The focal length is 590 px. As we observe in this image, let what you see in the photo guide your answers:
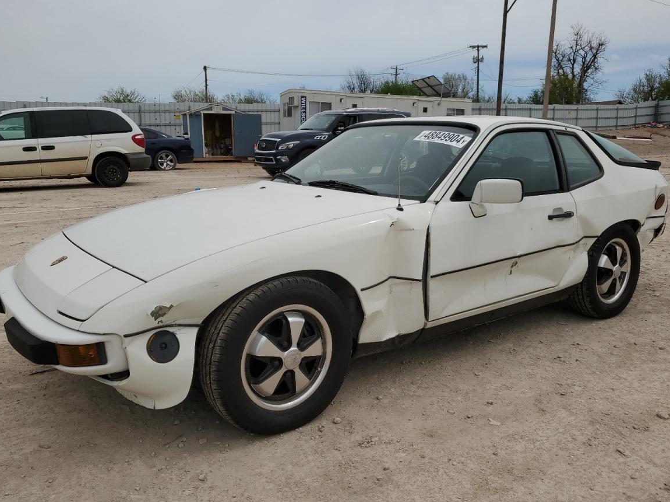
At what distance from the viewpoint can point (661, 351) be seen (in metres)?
3.76

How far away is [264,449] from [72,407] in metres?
1.06

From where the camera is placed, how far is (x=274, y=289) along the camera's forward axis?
2.55m

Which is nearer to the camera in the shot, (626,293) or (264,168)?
(626,293)

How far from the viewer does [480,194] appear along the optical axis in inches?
124

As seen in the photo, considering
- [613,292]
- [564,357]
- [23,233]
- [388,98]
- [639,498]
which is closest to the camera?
[639,498]

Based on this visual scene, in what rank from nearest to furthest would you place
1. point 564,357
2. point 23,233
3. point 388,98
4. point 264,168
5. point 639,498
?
point 639,498 → point 564,357 → point 23,233 → point 264,168 → point 388,98

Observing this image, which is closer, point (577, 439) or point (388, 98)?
point (577, 439)

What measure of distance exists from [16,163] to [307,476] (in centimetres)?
1154

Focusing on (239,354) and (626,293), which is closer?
(239,354)

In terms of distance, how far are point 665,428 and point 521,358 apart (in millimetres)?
964

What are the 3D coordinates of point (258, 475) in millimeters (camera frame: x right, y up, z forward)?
(-319, -936, 2453)

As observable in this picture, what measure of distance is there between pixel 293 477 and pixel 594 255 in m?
2.73

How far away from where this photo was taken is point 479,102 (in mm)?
35515

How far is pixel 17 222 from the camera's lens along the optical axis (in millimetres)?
8128

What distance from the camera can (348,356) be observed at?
2.88 m

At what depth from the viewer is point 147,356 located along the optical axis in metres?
2.35

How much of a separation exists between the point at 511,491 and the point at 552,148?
244cm

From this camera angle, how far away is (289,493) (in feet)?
7.67

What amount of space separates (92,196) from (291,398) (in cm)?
954

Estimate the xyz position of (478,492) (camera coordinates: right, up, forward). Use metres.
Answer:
(0.57, -0.96, 2.34)

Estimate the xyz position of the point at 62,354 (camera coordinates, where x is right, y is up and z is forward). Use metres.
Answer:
(-1.08, -0.41, 2.34)

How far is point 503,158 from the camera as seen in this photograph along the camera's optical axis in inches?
142
